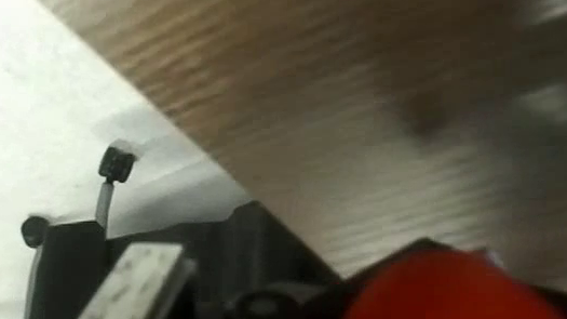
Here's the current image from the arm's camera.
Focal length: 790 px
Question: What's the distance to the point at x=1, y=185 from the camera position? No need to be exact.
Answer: around 150 centimetres

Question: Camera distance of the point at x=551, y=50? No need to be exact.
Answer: around 12 centimetres

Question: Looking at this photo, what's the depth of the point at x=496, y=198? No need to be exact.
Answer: around 15 centimetres

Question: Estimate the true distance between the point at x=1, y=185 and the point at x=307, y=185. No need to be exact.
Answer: around 145 centimetres

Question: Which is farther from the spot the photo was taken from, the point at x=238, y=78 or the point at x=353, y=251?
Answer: the point at x=353, y=251

